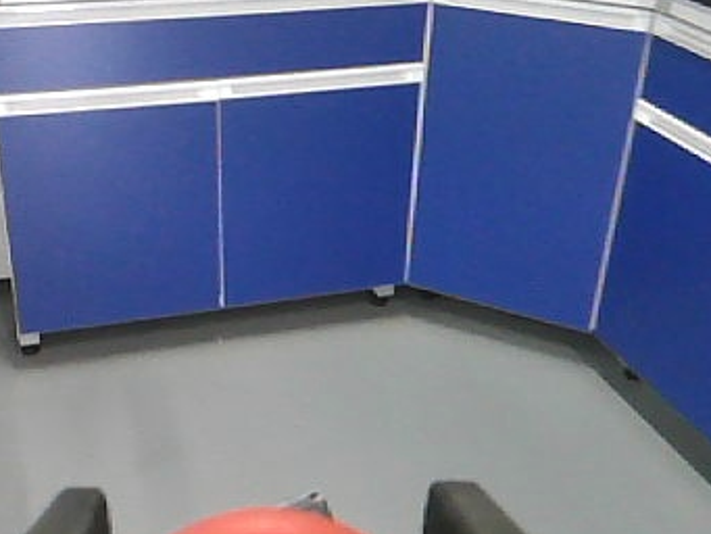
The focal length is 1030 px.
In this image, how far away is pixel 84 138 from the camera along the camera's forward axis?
176.6 cm

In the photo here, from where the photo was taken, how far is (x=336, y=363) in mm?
2019

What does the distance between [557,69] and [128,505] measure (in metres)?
1.042

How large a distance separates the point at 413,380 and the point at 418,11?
2.247ft

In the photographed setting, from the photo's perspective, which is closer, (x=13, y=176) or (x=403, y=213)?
(x=13, y=176)

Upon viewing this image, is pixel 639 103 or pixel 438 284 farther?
pixel 438 284

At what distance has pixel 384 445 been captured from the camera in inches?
70.59

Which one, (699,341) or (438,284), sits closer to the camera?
(699,341)

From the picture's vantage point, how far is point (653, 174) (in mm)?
1794

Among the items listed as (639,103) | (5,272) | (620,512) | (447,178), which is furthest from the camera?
(5,272)

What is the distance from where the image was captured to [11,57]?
1.660 m

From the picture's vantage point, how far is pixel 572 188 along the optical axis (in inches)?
75.57

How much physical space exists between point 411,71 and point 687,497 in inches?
34.75

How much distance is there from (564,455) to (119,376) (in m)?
0.826

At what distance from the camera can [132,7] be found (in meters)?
1.697

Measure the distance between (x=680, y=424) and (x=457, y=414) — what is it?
0.389 metres

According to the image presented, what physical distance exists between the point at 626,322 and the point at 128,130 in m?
0.962

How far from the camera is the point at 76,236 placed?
6.042 ft

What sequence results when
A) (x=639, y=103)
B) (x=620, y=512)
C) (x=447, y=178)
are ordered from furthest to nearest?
(x=447, y=178), (x=639, y=103), (x=620, y=512)

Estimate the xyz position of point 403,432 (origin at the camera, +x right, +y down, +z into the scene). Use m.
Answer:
(0.085, 0.294, 1.827)

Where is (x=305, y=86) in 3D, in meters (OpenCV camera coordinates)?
(-0.092, -0.327, 1.876)

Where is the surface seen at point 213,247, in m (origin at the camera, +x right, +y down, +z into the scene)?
(-0.271, -0.038, 1.956)

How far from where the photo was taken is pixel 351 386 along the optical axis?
6.389 ft
